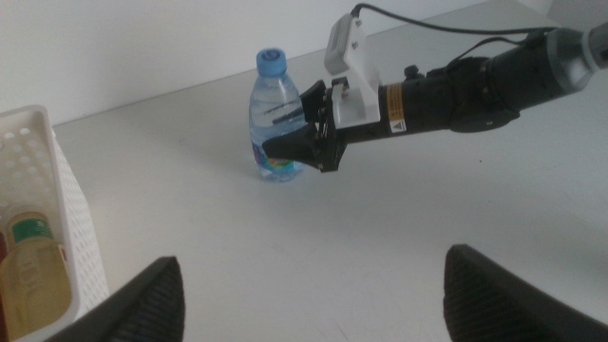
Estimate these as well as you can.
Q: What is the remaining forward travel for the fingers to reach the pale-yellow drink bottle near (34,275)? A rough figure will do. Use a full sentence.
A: To be level with the pale-yellow drink bottle near (34,275), the gripper must still advance 9 in.
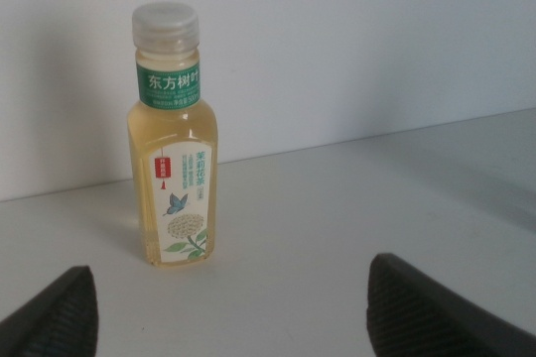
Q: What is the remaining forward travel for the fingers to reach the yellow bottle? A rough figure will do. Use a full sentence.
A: To be level with the yellow bottle, the gripper must still advance 7 in.
